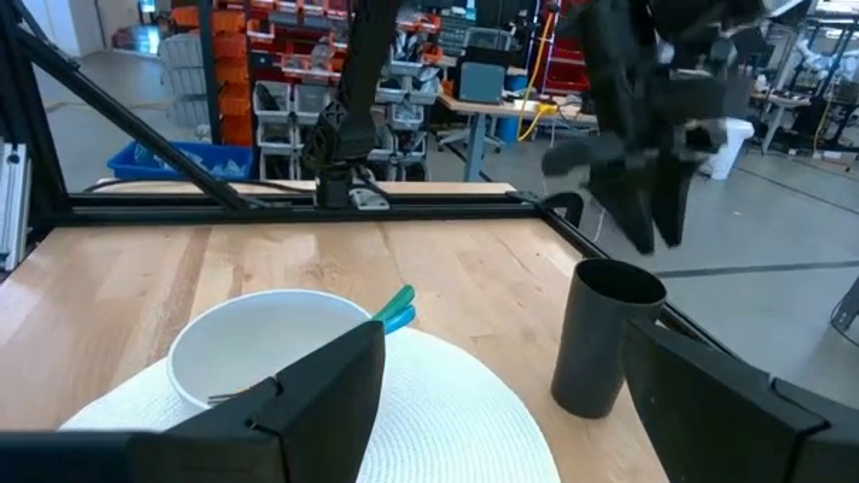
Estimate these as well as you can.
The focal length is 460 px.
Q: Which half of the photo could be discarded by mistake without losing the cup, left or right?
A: left
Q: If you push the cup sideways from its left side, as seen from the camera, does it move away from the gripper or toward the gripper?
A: away from the gripper
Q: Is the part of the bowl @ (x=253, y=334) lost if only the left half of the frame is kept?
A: no
